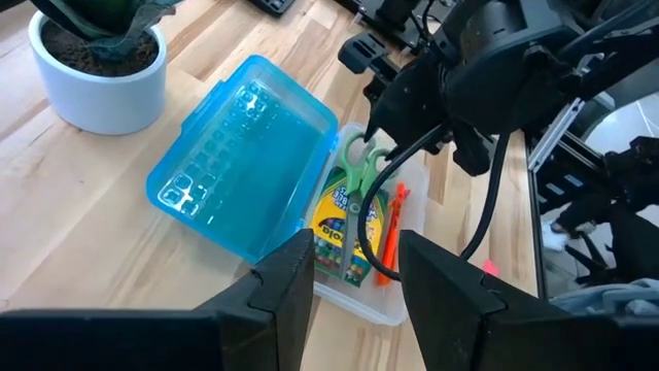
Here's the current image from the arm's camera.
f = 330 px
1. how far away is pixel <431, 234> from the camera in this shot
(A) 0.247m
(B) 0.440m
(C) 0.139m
B
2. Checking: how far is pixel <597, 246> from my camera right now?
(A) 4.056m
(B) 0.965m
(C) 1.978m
C
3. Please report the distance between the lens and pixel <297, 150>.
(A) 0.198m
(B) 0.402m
B
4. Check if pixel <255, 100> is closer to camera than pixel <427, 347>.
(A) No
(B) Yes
A
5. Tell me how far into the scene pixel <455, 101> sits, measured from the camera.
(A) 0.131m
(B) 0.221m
B
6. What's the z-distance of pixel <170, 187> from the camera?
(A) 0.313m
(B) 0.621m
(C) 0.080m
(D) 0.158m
A
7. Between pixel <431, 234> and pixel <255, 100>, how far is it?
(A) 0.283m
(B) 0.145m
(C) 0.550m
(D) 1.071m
A
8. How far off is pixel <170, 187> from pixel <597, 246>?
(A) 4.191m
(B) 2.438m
B
